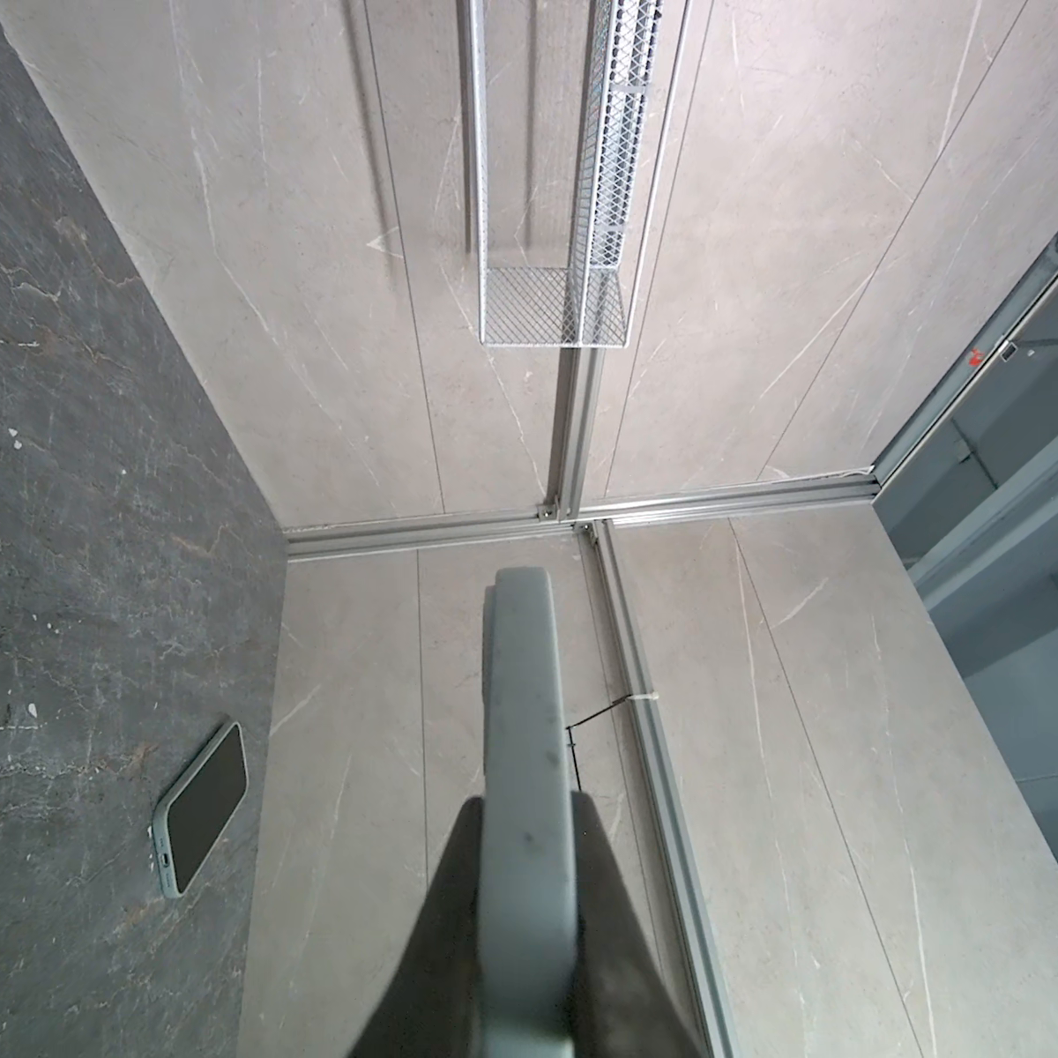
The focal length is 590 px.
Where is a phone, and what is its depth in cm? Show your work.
Pixel: (197, 806)
Opposite edges: (157, 872), (241, 733)
Span in the image = sqrt((241 - 157)^2 + (872 - 733)^2) = 162 px
Physical span: about 14.6 cm
Depth = focal length * physical span / span in the image = 590 * 14.6 / 162 = 53.2 cm
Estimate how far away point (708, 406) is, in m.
0.798
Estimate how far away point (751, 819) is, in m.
0.734
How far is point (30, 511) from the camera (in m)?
0.356
